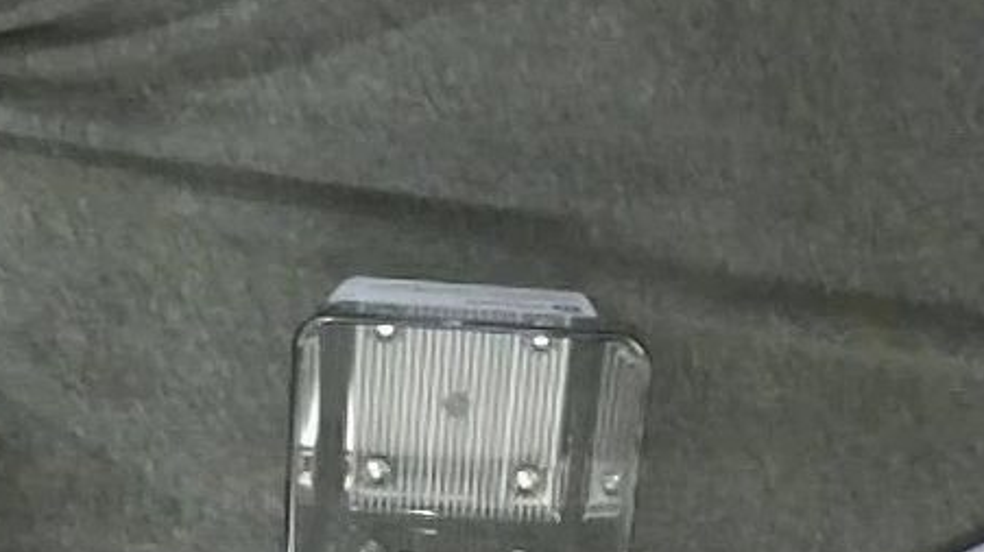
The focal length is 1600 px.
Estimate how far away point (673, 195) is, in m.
0.51
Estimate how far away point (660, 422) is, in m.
0.54
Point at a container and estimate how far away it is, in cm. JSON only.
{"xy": [472, 468], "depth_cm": 54.0}
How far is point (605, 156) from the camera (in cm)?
50.3
